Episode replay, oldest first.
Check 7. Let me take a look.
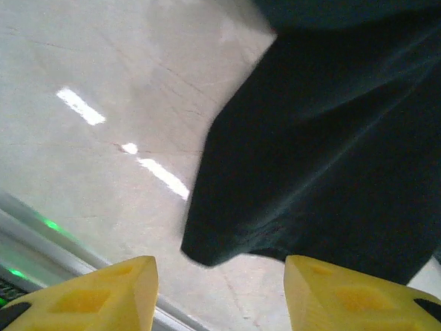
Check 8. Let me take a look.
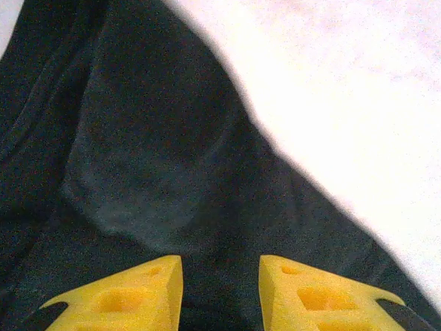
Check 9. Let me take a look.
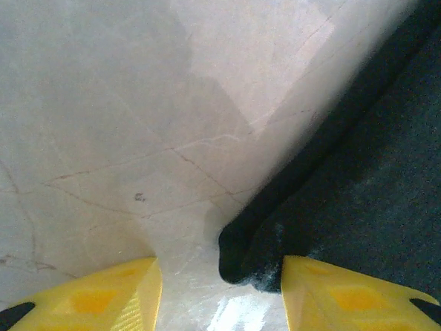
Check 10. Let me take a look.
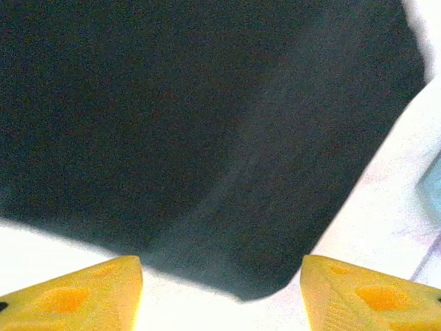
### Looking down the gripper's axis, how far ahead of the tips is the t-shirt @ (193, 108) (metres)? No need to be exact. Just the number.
0.10

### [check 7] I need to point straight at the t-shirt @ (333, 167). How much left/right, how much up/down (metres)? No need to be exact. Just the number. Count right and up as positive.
[0.06, 0.00]

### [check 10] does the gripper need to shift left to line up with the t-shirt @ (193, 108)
Yes.

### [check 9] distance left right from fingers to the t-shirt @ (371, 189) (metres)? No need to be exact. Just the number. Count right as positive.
0.05

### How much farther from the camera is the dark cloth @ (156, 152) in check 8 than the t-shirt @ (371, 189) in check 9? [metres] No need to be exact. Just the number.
0.05

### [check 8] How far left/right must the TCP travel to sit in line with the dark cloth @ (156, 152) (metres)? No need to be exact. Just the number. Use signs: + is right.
-0.03

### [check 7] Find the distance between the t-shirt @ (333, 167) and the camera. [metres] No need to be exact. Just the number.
0.15

